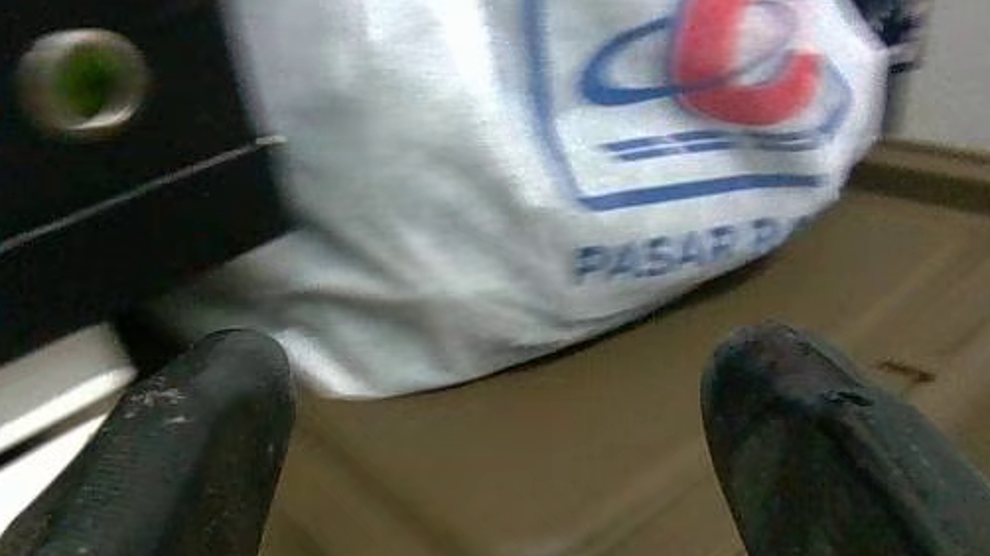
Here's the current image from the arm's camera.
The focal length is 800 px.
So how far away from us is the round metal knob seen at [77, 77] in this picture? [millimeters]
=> 198 mm
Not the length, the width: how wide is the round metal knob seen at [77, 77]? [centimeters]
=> 3.1 cm
